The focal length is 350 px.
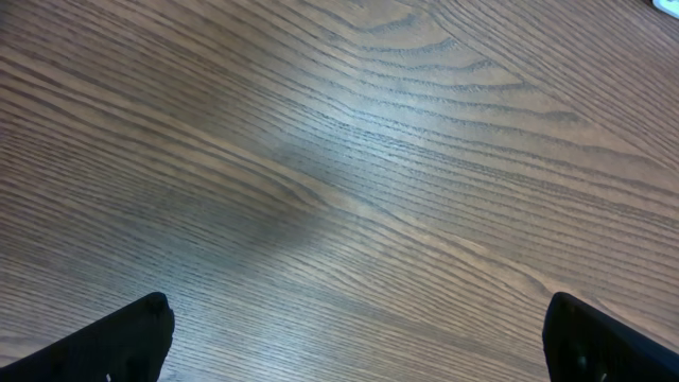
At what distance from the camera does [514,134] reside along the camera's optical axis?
0.814 ft

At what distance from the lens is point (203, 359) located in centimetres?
23.8

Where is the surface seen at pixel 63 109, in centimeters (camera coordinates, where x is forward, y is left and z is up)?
(19.4, 15.8, 4.7)

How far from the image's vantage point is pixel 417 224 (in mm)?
248

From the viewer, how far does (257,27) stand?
20.4cm

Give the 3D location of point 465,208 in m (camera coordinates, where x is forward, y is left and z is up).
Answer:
(0.252, -0.091, -0.012)

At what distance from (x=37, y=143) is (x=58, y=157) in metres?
0.013

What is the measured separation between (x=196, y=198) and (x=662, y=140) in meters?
0.356

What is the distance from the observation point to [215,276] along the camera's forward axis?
228mm

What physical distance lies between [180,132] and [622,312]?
385 mm

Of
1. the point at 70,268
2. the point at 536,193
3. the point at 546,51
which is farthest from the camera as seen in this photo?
the point at 536,193

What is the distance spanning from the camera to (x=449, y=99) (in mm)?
234

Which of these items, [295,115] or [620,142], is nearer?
[295,115]

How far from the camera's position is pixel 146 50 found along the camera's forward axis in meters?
0.196

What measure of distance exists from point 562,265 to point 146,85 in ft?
1.078

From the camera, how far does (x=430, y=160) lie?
24.0 centimetres

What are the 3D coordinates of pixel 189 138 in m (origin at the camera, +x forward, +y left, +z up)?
(0.209, 0.092, 0.033)

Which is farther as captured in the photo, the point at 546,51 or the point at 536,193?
the point at 536,193

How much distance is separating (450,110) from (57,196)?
0.252 metres

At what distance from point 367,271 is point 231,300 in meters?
0.096

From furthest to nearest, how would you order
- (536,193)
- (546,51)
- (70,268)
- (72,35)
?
(536,193), (546,51), (70,268), (72,35)

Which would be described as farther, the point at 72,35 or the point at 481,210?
the point at 481,210

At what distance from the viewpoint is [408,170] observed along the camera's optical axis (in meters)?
0.239
